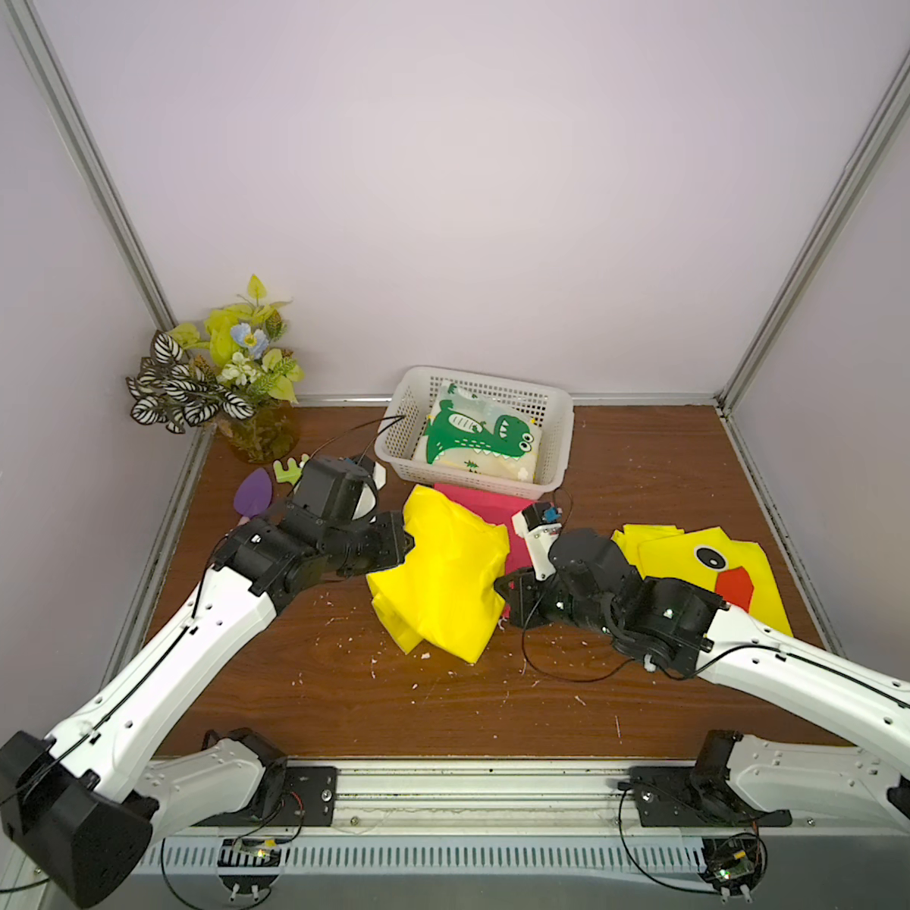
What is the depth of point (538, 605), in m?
0.63
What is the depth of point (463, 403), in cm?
113.2
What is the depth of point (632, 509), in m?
1.05
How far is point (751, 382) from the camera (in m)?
1.19
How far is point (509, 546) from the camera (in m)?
0.74
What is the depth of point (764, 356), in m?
1.13
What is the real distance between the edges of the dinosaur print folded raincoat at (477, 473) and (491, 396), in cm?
18.0
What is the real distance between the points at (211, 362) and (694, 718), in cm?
99.2
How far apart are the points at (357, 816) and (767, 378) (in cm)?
111.4
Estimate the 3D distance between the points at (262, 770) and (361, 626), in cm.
28.6
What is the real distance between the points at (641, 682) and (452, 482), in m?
0.46
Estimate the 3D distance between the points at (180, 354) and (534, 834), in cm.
91.4
